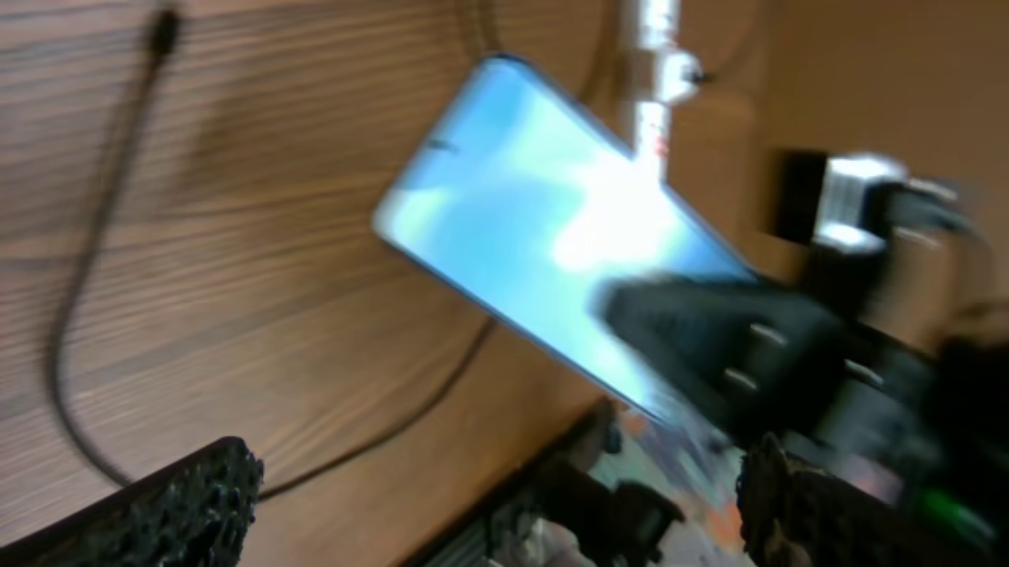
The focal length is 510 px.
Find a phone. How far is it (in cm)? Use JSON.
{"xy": [524, 210], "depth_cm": 17.8}
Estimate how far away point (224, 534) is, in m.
0.086
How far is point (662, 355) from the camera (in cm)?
20.2
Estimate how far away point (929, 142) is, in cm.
68.7
